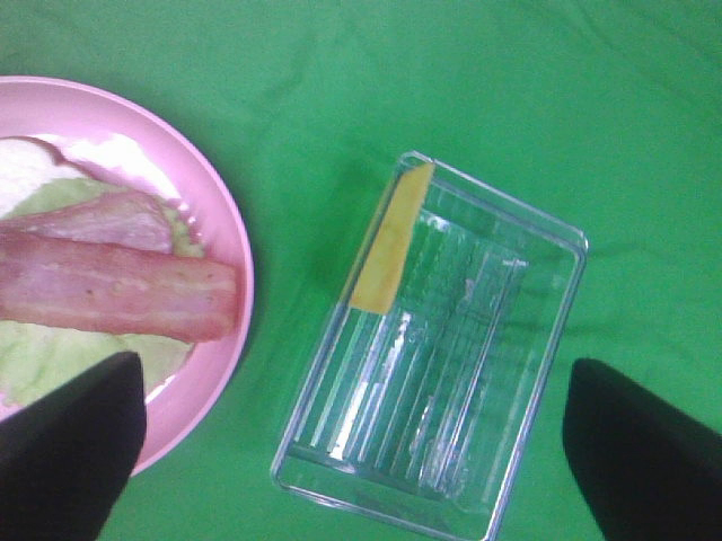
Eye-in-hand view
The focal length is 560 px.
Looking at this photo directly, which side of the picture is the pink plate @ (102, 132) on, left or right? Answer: left
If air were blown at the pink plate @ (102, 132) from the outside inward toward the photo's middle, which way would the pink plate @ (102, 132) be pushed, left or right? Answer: right
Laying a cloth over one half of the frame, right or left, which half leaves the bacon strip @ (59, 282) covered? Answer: left
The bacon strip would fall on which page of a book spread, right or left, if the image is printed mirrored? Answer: right
